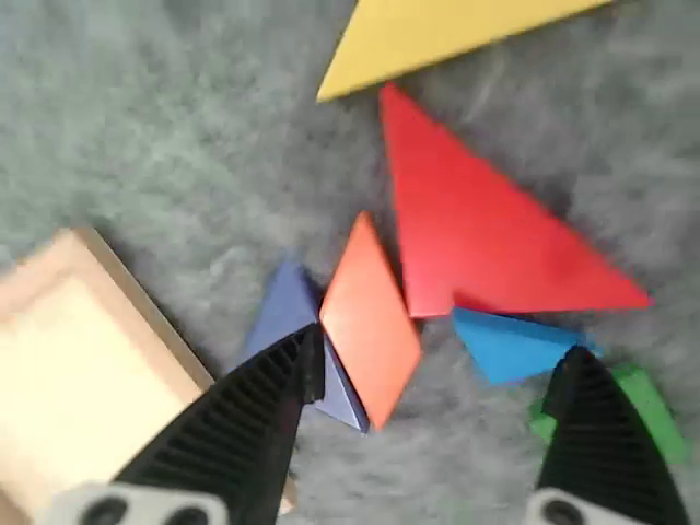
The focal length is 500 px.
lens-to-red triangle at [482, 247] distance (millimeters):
148
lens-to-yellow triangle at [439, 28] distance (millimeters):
130
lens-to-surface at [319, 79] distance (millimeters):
142
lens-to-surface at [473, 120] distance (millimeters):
138
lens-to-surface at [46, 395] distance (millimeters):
199
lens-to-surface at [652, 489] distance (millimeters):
78
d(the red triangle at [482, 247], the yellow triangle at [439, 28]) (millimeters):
62
